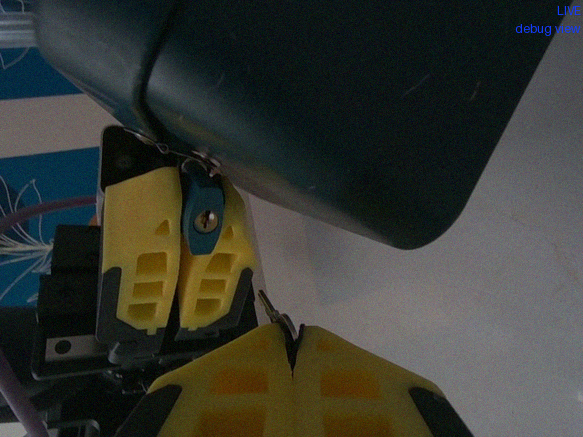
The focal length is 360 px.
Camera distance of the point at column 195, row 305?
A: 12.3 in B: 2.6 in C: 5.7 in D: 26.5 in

C

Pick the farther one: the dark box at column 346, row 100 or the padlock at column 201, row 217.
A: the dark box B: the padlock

B

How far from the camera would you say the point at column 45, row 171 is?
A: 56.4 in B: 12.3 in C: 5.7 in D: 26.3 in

D

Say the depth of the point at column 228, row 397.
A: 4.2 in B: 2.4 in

B

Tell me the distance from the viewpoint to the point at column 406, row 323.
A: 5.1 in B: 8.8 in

B

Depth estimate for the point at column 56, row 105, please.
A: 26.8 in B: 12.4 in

A

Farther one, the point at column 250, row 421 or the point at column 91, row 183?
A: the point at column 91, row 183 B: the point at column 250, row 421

A

